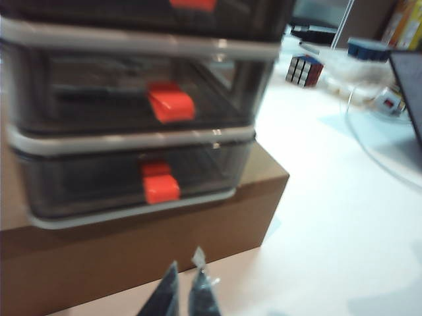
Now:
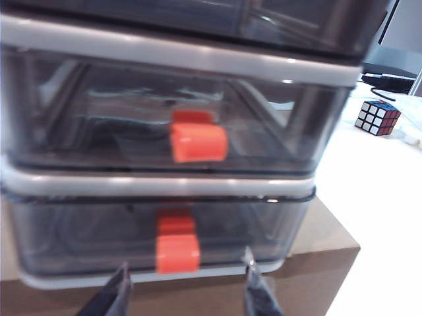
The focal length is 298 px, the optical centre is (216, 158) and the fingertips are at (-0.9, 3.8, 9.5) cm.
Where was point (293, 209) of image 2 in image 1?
[240, 150]
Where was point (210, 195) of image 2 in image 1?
[180, 145]
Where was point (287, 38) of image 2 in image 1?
[229, 28]
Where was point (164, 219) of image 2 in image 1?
[145, 166]
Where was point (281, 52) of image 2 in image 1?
[226, 37]
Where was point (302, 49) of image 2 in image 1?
[240, 36]
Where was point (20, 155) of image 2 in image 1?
[28, 124]
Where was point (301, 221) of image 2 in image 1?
[246, 160]
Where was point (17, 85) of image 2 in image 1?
[29, 75]
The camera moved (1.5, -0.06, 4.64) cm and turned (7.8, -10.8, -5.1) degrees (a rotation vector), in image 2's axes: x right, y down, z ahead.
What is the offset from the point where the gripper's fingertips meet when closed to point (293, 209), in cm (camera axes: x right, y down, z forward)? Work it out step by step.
Same point in image 1: (240, 150)
Lens distortion: small
Without the rotation = (240, 150) rotated by (-7.8, 10.8, 5.1) degrees = (297, 196)
Parallax in y = 196 - 209 = -13 px
Pixels from centre = 196 - 158 = 38 px
Depth = (focal length * move down - pixels from centre * move ahead) / parallax = (298 * (-0.06) - 38 * 4.64) / (-13) = (-17.88 - 176.32) / (-13) = -194.2 / (-13) = 14.9 cm
Right of the camera = (x - centre x) * depth / focal length = (293 - 216) * 14.9 / 298 = 3.8 cm
Down from the camera = (y - centre y) * depth / focal length = (209 - 158) * 14.9 / 298 = 2.5 cm
From the fingertips = (right, down, depth) - fingertips = (3.8, 2.5, 14.9) - (-0.9, 3.8, 9.5) = (4.7, -1.3, 5.4) cm
Between the fingers? no
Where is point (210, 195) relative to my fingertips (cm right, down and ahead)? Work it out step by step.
Same point in image 1: (180, 145)
Lens distortion: small
Without the rotation = (180, 145) rotated by (-7.8, 10.8, 5.1) degrees = (236, 185)
Parallax in x = 236 - 210 = 26 px
Pixels from centre = 236 - 216 = 20 px
Depth = (focal length * move right - pixels from centre * move ahead) / parallax = (298 * 1.5 - 20 * 4.64) / 26 = (447 - 92.8) / 26 = 354.2 / 26 = 13.6 cm
Right of the camera = (x - centre x) * depth / focal length = (210 - 216) * 13.6 / 298 = -0.3 cm
Down from the camera = (y - centre y) * depth / focal length = (195 - 158) * 13.6 / 298 = 1.7 cm
From the fingertips = (right, down, depth) - fingertips = (-0.3, 1.7, 13.6) - (-0.9, 3.8, 9.5) = (0.6, -2.1, 4.1) cm
Between the fingers? no
